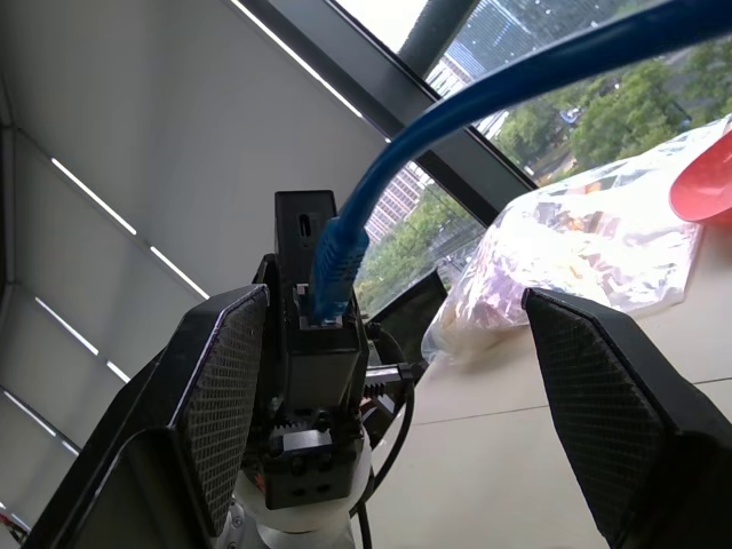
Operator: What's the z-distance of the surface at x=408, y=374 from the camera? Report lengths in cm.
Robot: approx. 18.8 centimetres
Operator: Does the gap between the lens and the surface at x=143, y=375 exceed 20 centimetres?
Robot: no
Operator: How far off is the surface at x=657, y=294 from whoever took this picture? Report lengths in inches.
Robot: approx. 15.0 inches
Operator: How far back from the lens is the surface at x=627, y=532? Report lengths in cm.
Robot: approx. 6.5 centimetres
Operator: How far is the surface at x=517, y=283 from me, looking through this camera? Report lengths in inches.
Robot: approx. 20.4 inches
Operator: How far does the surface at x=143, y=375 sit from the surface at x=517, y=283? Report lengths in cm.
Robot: approx. 49.9 centimetres
